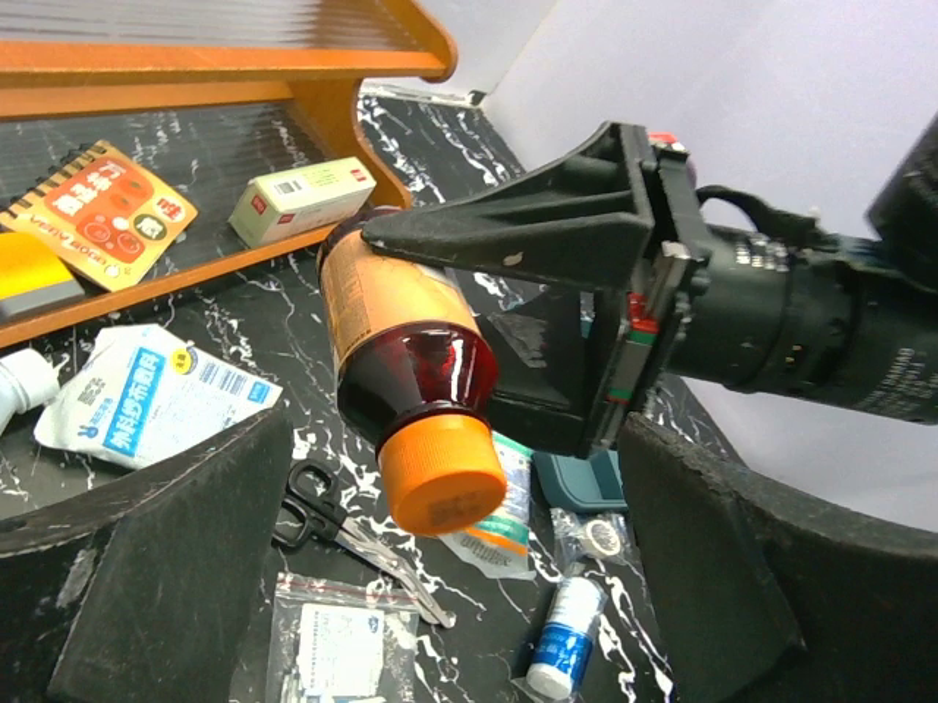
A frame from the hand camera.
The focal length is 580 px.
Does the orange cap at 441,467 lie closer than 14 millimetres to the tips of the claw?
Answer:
No.
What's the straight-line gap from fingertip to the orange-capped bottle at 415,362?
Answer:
Around 2.3 centimetres, I'd say.
